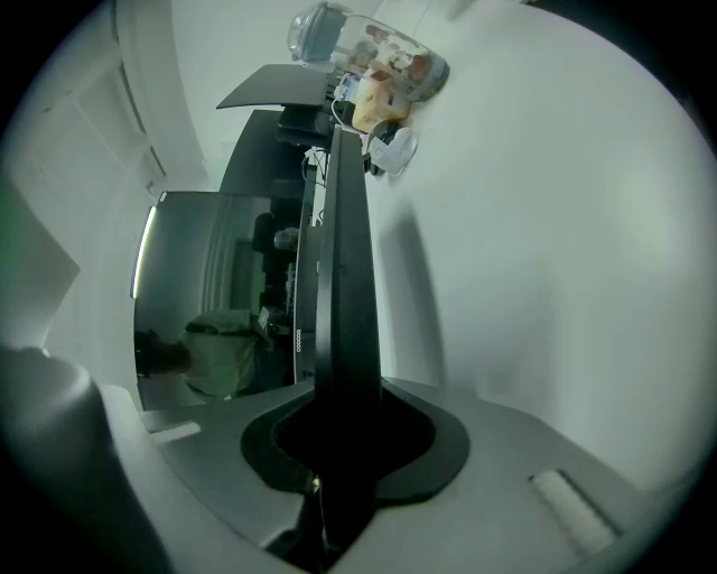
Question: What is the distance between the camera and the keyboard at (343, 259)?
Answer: 9.2 centimetres.

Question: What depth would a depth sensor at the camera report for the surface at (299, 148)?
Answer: 67.5 centimetres.

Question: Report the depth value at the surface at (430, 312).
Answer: 16.7 centimetres.

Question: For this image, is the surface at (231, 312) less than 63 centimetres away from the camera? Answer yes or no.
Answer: Yes.

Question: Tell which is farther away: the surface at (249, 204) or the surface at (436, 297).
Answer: The surface at (249, 204).

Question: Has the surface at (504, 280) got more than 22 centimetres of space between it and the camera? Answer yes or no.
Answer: No.

